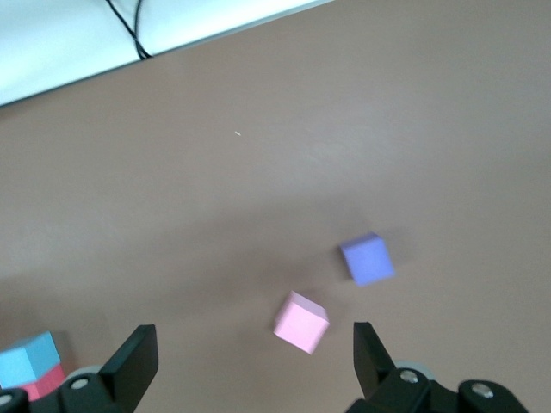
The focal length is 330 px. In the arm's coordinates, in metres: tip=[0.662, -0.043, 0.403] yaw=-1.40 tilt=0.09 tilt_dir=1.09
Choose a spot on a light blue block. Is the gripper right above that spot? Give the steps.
Light blue block: at (366, 254)
Spot straight below the gripper: (285, 228)
Gap right in the picture ≈ 0.123 m
Gap up in the picture ≈ -0.033 m
Picture right, in the arm's axes = (cos(yaw), sin(yaw)) = (cos(-1.40), sin(-1.40)) = (0.170, -0.985)
Picture up, in the arm's axes = (-sin(yaw), cos(yaw)) = (0.985, 0.170)
Move = gap right * picture right + gap up * picture up = 0.123 * (0.170, -0.985) + (-0.033) * (0.985, 0.170) = (-0.012, -0.127) m
Goal = tip + move = (0.662, -0.043) + (-0.012, -0.127) = (0.650, -0.170) m
Length of the move = sqrt((-0.012)^2 + (-0.127)^2) = 0.128 m
Lined up (within 0.02 m)? 0.128 >= 0.02, so no
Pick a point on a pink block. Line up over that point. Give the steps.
Pink block: at (301, 322)
Spot straight below the gripper: (285, 228)
Gap right in the picture ≈ 0.025 m
Gap up in the picture ≈ -0.141 m
Picture right, in the arm's axes = (cos(yaw), sin(yaw)) = (cos(-1.40), sin(-1.40)) = (0.170, -0.985)
Picture up, in the arm's axes = (-sin(yaw), cos(yaw)) = (0.985, 0.170)
Move = gap right * picture right + gap up * picture up = 0.025 * (0.170, -0.985) + (-0.141) * (0.985, 0.170) = (-0.135, -0.049) m
Goal = tip + move = (0.662, -0.043) + (-0.135, -0.049) = (0.527, -0.092) m
Length of the move = sqrt((-0.135)^2 + (-0.049)^2) = 0.144 m
Already lined up (within 0.02 m)? 0.144 >= 0.02, so no
